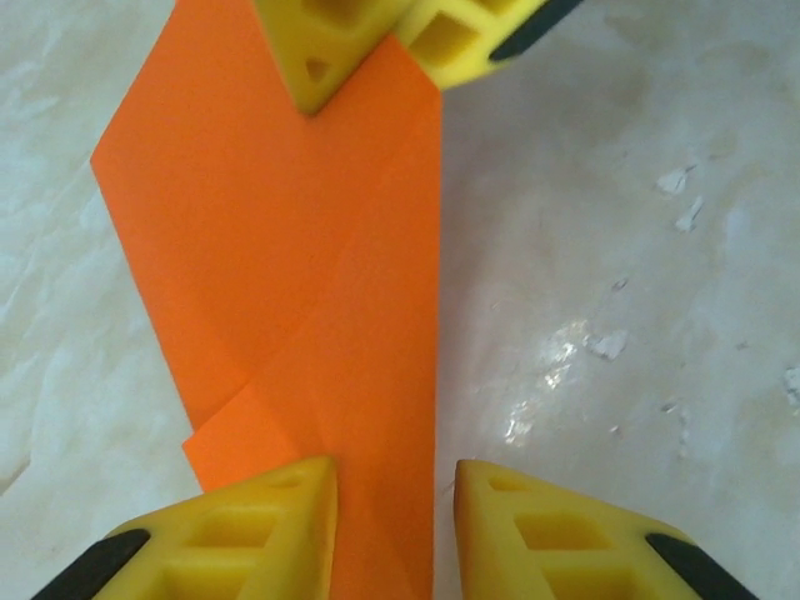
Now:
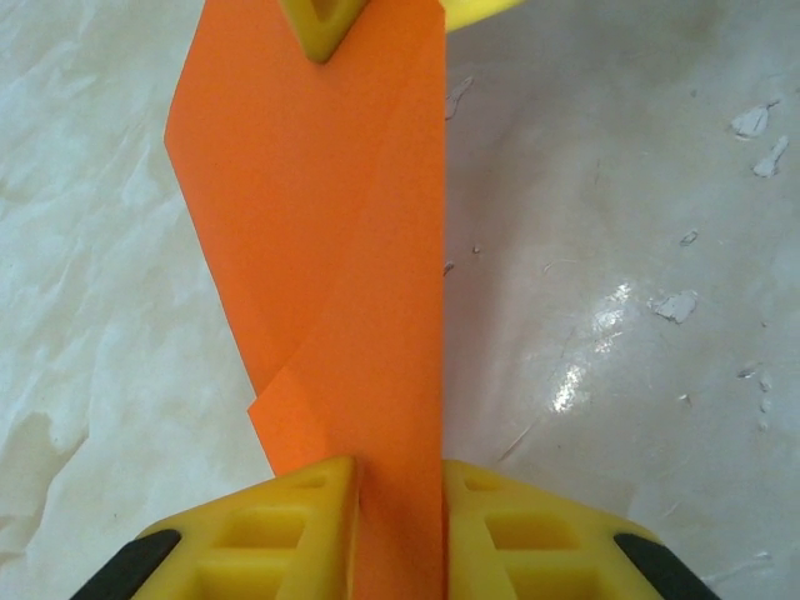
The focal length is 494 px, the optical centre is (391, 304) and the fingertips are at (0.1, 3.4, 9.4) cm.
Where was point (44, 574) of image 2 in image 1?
out of view
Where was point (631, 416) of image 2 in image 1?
[568, 447]
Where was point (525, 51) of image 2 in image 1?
[479, 106]
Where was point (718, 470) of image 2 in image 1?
[644, 496]
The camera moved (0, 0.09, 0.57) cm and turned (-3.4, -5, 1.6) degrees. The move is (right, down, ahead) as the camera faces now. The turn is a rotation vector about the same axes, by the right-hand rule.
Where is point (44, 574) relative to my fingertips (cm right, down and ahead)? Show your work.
Same point in image 1: out of view, so can't triangulate
Estimated depth ~ 12.9 cm
Right of the camera ~ -9.2 cm
Down from the camera ~ 7.2 cm
From the fingertips = (right, down, depth) - fingertips = (-9.2, 7.2, 12.9) - (0.1, 3.4, 9.4) = (-9.3, 3.8, 3.5) cm
If I closed now, would that point be between the fingertips? no
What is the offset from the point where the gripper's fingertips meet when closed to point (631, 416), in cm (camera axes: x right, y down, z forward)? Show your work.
Same point in image 1: (568, 447)
Lens distortion: small, but the parallax is too slight for a reliable depth
Estimated depth ~ 10.0 cm
Right of the camera = (x - centre x) * depth / focal length = (631 - 391) * 10.0 / 494 = 4.9 cm
Down from the camera = (y - centre y) * depth / focal length = (416 - 304) * 10.0 / 494 = 2.3 cm
From the fingertips = (right, down, depth) - fingertips = (4.9, 2.3, 10.0) - (0.1, 3.4, 9.4) = (4.8, -1.1, 0.6) cm
If I closed now, would that point be between the fingertips? maybe
